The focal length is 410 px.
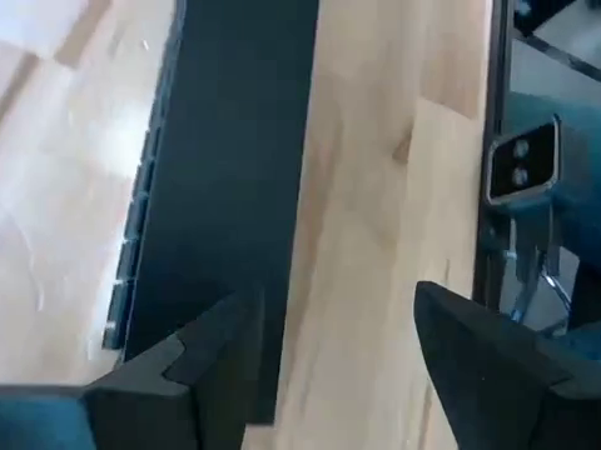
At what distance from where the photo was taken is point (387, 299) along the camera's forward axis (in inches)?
8.39

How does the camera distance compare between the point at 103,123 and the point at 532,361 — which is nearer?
the point at 532,361

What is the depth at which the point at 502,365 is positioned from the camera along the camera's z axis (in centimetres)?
6.6

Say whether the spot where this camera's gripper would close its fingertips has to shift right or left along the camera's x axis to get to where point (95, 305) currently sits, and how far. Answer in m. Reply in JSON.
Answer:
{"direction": "left", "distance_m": 0.094}

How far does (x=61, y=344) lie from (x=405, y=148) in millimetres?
200

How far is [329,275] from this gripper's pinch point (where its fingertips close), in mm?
96

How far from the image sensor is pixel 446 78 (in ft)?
0.884

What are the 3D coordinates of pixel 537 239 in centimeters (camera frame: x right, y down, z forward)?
(12.7, 0.8, 21.5)

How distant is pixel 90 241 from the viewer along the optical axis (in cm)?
17.1

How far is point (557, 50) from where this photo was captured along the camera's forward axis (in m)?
1.689

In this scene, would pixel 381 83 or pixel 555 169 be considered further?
pixel 381 83

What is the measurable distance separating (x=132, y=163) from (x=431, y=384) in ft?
0.605

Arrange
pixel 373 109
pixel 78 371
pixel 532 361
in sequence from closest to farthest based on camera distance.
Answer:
1. pixel 532 361
2. pixel 78 371
3. pixel 373 109

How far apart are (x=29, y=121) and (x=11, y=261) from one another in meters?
0.061

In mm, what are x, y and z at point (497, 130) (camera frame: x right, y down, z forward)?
(133, -64, 272)

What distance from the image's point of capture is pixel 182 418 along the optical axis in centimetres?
5.3

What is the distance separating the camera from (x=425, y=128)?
25.2 centimetres

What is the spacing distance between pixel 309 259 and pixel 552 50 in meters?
1.960

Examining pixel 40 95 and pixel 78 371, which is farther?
pixel 40 95

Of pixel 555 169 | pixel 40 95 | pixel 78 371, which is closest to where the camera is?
pixel 78 371

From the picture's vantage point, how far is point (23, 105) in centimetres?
17.4

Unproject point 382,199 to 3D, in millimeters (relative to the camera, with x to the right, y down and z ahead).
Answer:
(46, -14, 227)

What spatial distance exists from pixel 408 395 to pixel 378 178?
11.7 centimetres

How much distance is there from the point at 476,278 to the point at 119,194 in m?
0.197

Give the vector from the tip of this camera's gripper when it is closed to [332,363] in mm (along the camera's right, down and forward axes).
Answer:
(5, 47, 85)

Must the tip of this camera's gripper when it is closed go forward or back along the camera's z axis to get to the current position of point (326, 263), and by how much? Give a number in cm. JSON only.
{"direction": "forward", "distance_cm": 9.6}

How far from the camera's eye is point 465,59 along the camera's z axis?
0.280 m
